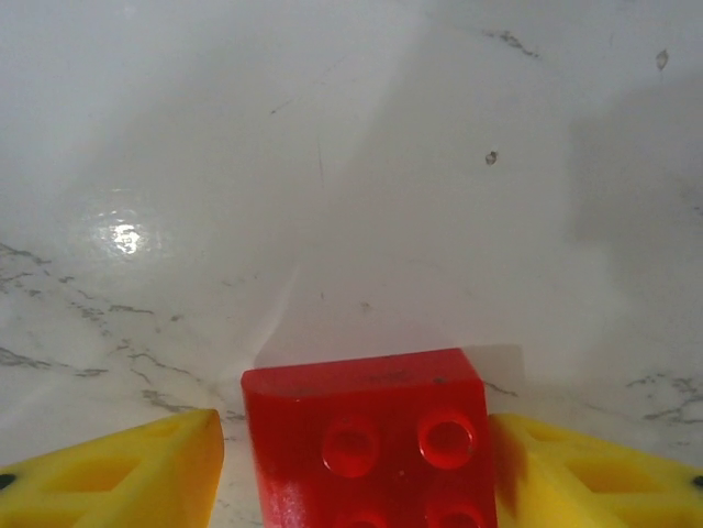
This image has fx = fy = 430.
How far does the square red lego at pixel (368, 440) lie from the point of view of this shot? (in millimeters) 79 mm
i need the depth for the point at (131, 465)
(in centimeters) 7.0 cm
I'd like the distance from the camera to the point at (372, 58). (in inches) 3.4 in
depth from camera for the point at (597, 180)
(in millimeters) 86 mm
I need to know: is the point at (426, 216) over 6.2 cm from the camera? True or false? true
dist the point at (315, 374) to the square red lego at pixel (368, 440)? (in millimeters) 17 mm
